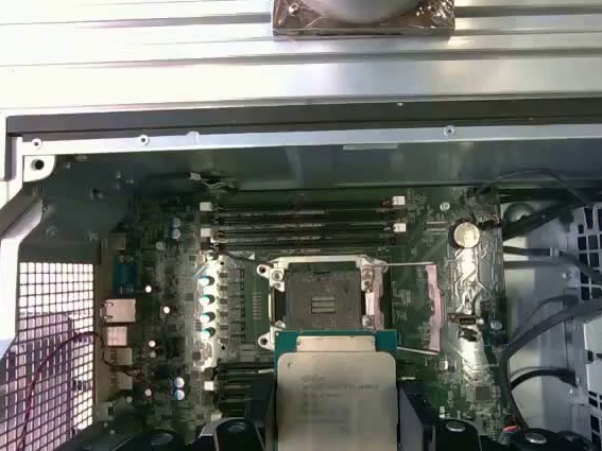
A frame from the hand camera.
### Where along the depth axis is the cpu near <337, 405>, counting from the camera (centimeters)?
Roughly 14.9 centimeters from the viewpoint.

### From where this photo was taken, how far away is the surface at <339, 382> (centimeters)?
Somewhere near 15.0 centimeters.

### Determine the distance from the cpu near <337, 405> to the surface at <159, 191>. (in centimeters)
About 23.5 centimeters.

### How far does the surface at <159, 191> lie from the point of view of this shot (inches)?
Approximately 12.9 inches.

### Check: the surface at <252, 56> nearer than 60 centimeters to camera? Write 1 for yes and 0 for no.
1

